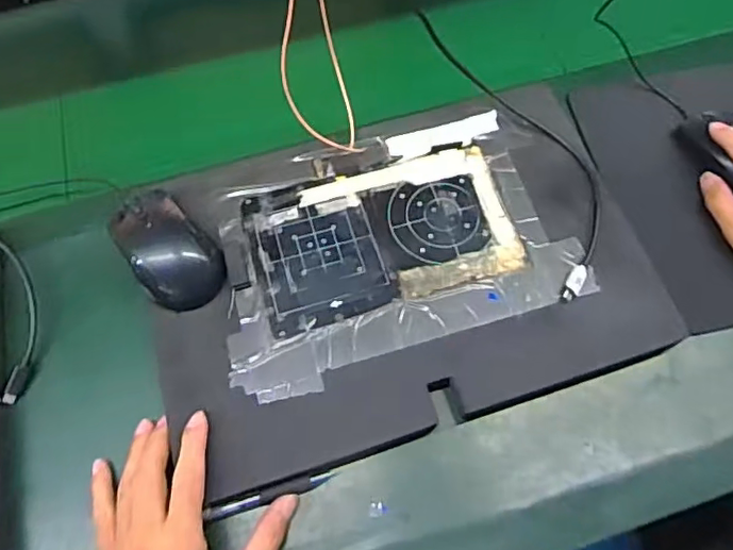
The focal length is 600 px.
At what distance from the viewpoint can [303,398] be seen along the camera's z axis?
44.4 centimetres

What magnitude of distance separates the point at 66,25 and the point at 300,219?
0.537 m

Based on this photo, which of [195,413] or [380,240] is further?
[380,240]

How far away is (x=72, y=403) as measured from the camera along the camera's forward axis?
476 mm

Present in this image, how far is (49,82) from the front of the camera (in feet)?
2.787

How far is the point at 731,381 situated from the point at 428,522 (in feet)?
0.842

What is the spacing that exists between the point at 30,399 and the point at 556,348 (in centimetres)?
40.0

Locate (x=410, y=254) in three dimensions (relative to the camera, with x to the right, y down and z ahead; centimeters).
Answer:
(3.6, -1.7, 48.8)

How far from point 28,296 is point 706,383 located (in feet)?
1.754

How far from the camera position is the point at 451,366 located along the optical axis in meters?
0.455

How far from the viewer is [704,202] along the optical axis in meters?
0.514

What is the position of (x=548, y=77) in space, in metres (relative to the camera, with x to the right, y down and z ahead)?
(0.183, -0.199, 0.592)

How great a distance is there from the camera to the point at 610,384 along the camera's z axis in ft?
1.552

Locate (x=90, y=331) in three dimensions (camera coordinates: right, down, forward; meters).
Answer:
(-0.222, 0.045, 0.496)

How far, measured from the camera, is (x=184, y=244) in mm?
473

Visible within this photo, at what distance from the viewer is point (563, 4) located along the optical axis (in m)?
0.712

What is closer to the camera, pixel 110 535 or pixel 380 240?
pixel 110 535

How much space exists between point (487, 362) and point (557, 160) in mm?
193

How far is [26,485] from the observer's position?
44.8 cm

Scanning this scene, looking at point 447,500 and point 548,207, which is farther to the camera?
point 548,207

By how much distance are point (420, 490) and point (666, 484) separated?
177 mm
